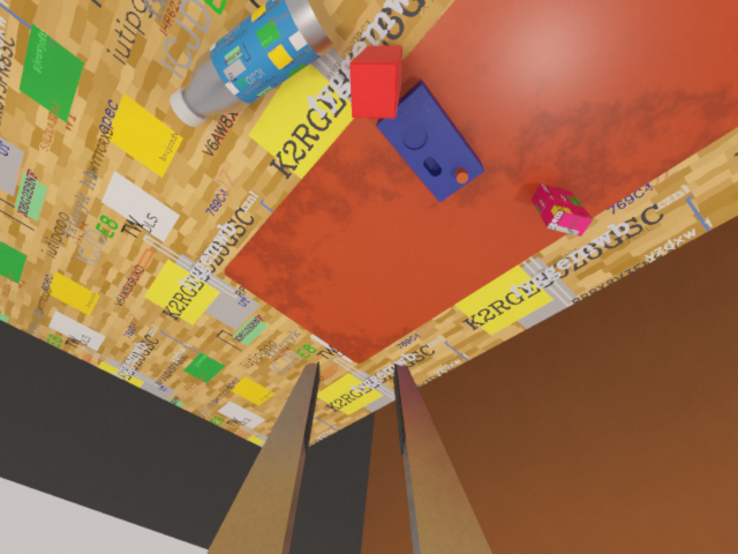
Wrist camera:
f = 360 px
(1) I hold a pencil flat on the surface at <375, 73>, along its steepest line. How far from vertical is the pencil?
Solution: 90 deg
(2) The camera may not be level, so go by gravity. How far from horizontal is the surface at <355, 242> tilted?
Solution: 0 deg
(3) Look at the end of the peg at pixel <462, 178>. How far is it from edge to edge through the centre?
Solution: 0.01 metres
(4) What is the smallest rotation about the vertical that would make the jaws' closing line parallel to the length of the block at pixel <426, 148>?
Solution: 45 deg
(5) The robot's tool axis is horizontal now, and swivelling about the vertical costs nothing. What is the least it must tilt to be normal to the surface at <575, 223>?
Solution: 89 deg
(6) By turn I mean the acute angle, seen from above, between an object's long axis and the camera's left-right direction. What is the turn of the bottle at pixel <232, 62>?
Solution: 29 deg
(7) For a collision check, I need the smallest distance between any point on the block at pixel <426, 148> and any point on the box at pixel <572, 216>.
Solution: 0.06 metres
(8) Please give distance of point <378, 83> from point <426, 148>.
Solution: 0.11 metres
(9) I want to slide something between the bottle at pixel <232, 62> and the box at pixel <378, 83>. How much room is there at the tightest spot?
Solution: 0.02 metres
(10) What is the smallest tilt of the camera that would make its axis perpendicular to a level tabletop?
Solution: 38 deg
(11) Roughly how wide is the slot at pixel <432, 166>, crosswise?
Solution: 0.01 metres
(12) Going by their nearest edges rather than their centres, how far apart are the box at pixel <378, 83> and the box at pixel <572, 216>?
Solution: 0.16 metres
